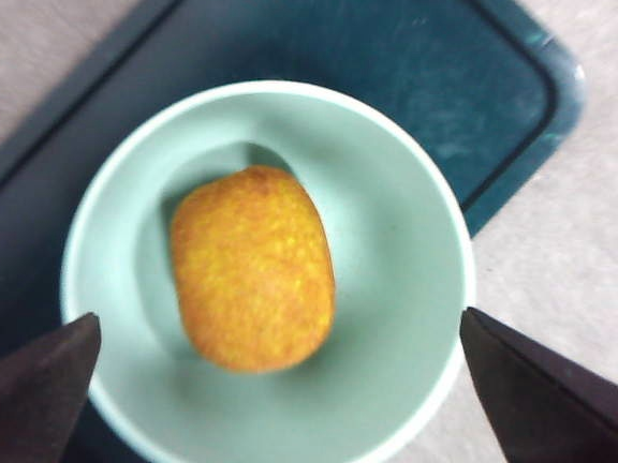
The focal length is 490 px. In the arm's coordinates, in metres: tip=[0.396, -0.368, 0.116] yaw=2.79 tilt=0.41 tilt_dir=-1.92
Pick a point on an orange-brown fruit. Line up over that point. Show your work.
Orange-brown fruit: pixel (251, 262)
Going straight down, the gripper lands at: (286, 301)
Offset right in the image ~ -0.011 m
Offset up in the image ~ 0.013 m
Image right, in the arm's axes = (cos(yaw), sin(yaw)) = (cos(2.79), sin(2.79)) = (-0.939, 0.344)
Image up, in the arm's axes = (-sin(yaw), cos(yaw)) = (-0.344, -0.939)
Move = offset right * image right + offset up * image up = -0.011 * (-0.939, 0.344) + 0.013 * (-0.344, -0.939) = (0.006, -0.016) m
Target = tip + move = (0.396, -0.368) + (0.006, -0.016) = (0.402, -0.384) m
Length of the move = sqrt(0.006**2 + (-0.016)**2) = 0.017 m
Lined up already (within 0.02 m)? 0.017 < 0.02, so yes
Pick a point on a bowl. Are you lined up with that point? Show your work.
Bowl: pixel (362, 398)
Going straight down, the gripper lands at: (286, 301)
Offset right in the image ~ 0.025 m
Offset up in the image ~ -0.034 m
Image right, in the arm's axes = (cos(yaw), sin(yaw)) = (cos(2.79), sin(2.79)) = (-0.939, 0.344)
Image up, in the arm's axes = (-sin(yaw), cos(yaw)) = (-0.344, -0.939)
Move = offset right * image right + offset up * image up = 0.025 * (-0.939, 0.344) + (-0.034) * (-0.344, -0.939) = (-0.012, 0.041) m
Target = tip + move = (0.396, -0.368) + (-0.012, 0.041) = (0.384, -0.327) m
Length of the move = sqrt((-0.012)**2 + 0.041**2) = 0.043 m
Lined up (within 0.02 m)? 0.043 >= 0.02, so no
